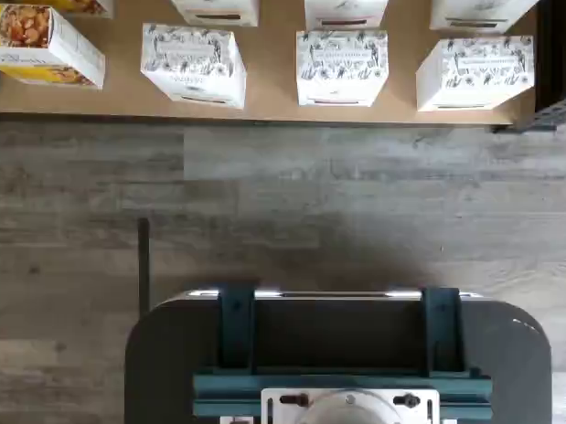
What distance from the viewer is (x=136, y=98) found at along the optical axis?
941mm

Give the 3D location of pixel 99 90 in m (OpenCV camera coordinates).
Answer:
(-0.309, -0.205, 0.942)

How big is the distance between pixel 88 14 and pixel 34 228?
38.9 centimetres

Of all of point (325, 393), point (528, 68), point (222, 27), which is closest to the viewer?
point (325, 393)

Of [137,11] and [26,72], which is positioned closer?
[26,72]

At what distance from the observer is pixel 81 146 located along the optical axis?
1.01 meters

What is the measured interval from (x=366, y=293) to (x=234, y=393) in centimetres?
19.3

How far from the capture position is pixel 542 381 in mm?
633

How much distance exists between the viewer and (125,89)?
941 millimetres

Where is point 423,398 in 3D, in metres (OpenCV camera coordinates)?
(0.145, 0.192, 0.563)

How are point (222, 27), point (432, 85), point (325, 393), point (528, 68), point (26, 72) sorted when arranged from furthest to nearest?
point (222, 27) → point (26, 72) → point (432, 85) → point (528, 68) → point (325, 393)

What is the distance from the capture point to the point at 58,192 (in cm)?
101.4

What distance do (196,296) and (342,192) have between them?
40.3cm

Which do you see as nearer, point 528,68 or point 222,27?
point 528,68

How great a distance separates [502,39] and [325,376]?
49.1 centimetres

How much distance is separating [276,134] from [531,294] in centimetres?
53.4

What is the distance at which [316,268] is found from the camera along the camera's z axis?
38.84 inches

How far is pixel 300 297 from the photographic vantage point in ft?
2.12

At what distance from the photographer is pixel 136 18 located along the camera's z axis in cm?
94.2

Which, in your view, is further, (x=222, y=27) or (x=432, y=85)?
(x=222, y=27)

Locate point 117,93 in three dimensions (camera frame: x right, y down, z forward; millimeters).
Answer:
(-279, -199, 942)

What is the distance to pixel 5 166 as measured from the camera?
1.02 meters

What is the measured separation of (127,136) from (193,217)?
18.8 cm
